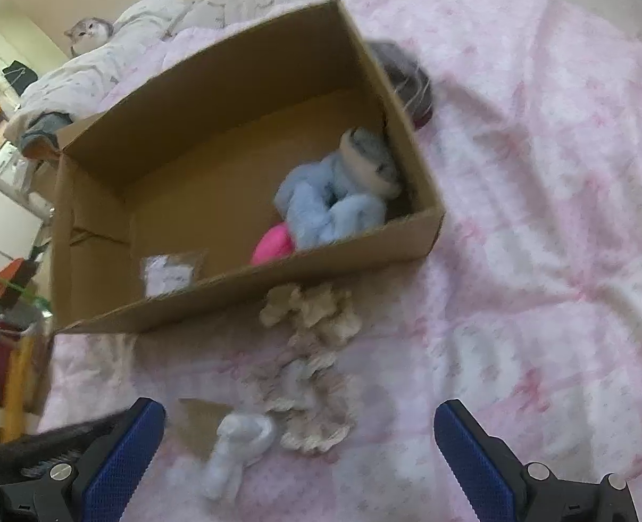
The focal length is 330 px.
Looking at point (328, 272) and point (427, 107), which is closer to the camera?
point (328, 272)

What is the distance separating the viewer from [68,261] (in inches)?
8.86

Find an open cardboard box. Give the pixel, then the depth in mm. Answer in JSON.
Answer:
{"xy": [101, 197], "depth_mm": 282}

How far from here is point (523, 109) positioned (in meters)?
0.239

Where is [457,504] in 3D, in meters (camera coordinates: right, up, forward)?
(0.072, -0.118, 0.120)

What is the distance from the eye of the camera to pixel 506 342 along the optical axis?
0.164 metres

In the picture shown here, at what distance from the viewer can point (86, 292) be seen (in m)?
0.237

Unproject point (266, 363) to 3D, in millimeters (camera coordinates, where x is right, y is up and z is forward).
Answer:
(-36, -68, 208)

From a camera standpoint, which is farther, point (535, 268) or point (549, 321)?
point (535, 268)

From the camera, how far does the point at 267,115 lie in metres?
0.297

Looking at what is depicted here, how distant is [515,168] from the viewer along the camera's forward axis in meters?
0.227

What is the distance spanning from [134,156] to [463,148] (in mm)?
320

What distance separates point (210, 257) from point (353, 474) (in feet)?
0.682

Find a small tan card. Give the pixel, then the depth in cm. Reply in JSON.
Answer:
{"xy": [202, 420], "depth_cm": 20.0}

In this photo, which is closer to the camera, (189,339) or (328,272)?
(328,272)

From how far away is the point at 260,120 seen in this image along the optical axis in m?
0.298

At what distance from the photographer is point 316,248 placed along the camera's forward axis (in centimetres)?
15.2

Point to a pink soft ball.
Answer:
[271,250]

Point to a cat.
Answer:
(90, 34)

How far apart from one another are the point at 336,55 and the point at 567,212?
21.9 centimetres

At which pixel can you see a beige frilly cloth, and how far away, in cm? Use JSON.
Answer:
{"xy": [314, 362], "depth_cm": 18.1}

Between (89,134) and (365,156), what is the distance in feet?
0.818

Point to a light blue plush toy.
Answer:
(335, 202)
